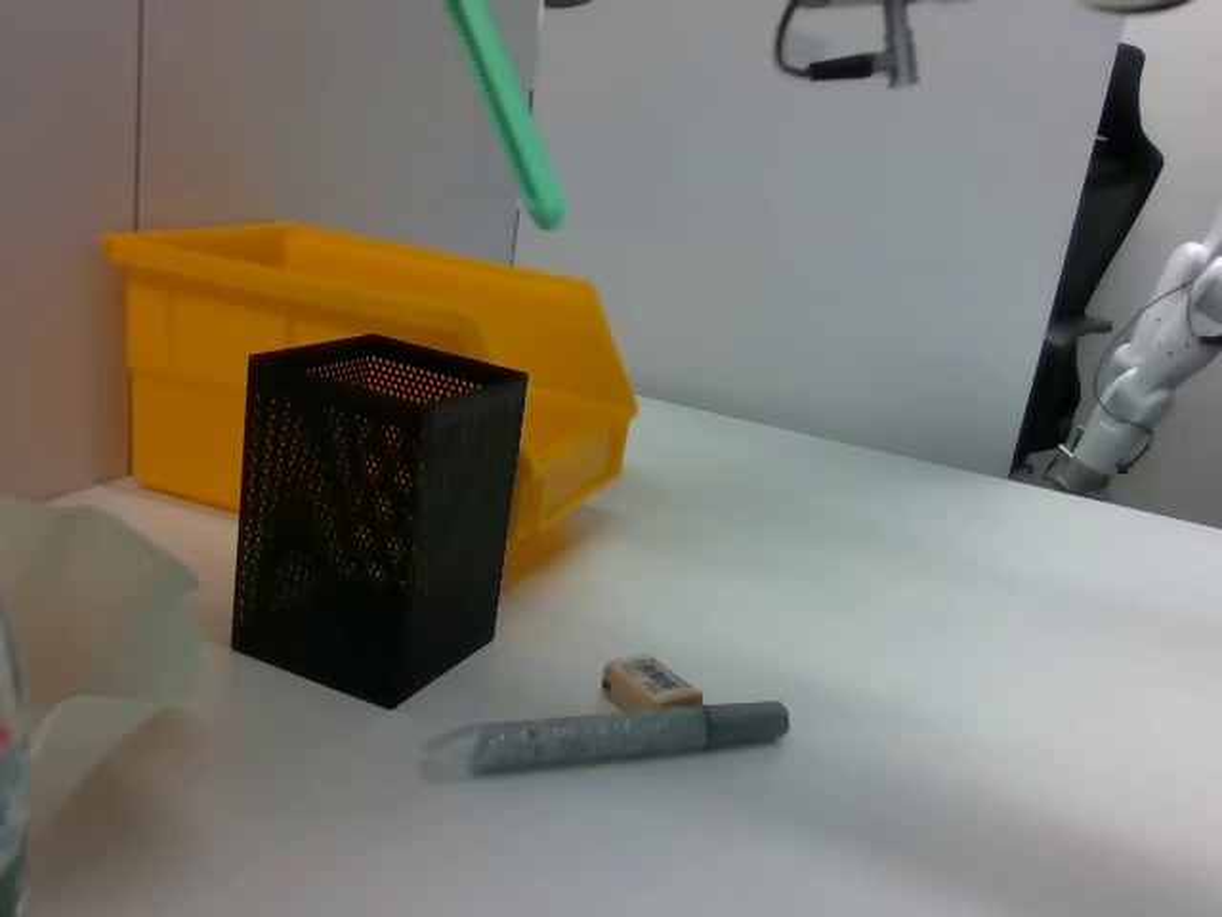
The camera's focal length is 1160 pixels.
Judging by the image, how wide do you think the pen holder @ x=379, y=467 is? Probably around 97 millimetres.
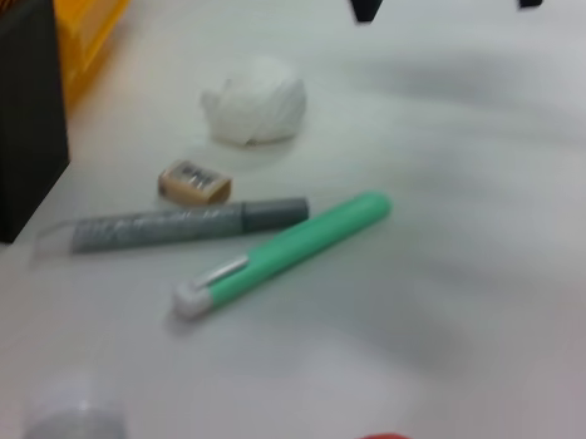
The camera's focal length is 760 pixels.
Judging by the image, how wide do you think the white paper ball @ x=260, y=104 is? Probably around 59 millimetres.
